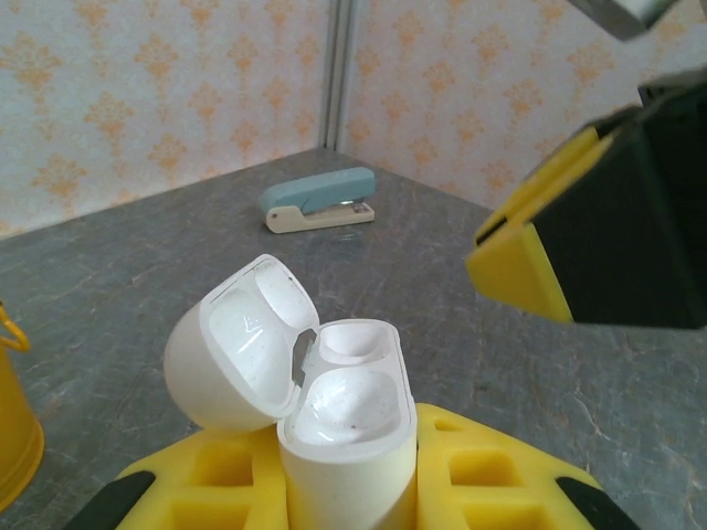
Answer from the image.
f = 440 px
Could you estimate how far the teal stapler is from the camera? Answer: about 53.8 centimeters
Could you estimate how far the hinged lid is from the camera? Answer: about 6.3 centimeters
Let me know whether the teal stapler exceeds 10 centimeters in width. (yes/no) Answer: no
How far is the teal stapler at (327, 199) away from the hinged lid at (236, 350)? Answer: about 48.5 centimeters
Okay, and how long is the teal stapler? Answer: about 14.6 centimeters
